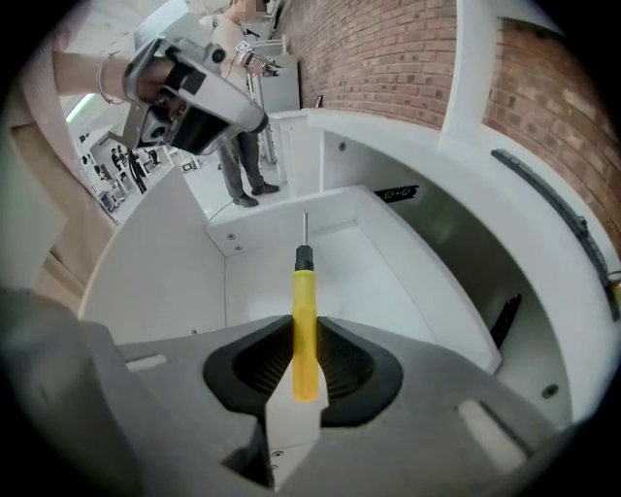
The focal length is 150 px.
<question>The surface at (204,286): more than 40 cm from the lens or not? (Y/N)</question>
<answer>N</answer>
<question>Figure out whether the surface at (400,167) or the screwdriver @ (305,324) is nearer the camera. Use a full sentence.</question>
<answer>Of the screwdriver @ (305,324) and the surface at (400,167), the one in front from the camera's view is the screwdriver @ (305,324).</answer>
